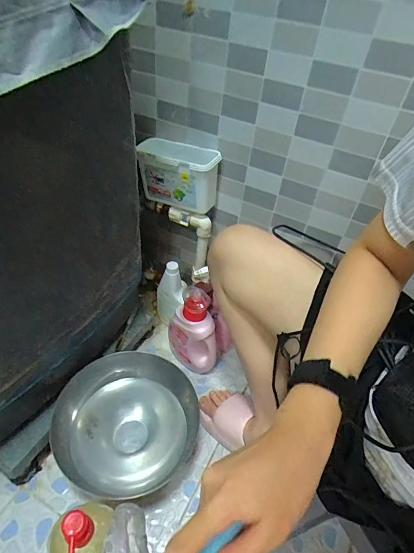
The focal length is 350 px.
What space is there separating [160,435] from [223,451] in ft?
0.472

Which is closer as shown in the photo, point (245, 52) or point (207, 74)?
point (245, 52)

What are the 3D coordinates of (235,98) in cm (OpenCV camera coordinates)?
(5.5, -33.9, 66.2)

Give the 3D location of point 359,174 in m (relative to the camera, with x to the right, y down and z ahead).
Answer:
(0.271, -0.181, 0.618)

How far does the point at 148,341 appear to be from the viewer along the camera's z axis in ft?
3.020

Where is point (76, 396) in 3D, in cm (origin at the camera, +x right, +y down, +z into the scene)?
(-26.4, 24.3, 70.1)

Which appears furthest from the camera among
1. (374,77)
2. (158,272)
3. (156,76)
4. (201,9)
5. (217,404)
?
(158,272)

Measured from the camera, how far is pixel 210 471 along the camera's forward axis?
26.7cm

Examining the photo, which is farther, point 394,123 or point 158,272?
point 158,272

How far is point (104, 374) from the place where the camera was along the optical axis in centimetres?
72.2

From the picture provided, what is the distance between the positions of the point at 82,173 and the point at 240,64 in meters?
0.375

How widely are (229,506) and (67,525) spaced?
296 millimetres

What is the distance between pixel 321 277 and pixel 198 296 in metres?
0.280

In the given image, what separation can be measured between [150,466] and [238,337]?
293mm

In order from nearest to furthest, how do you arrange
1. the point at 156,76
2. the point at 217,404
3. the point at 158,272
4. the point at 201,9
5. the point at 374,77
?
the point at 374,77 < the point at 201,9 < the point at 156,76 < the point at 217,404 < the point at 158,272

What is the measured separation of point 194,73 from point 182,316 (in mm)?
507

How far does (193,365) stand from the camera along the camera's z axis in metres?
0.858

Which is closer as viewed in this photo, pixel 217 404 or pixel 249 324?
pixel 249 324

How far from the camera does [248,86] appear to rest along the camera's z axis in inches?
25.76

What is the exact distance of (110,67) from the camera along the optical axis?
575mm

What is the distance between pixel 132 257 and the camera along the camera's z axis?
73.9 cm

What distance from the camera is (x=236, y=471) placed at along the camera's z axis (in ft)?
0.846

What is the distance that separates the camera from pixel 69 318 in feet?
2.111
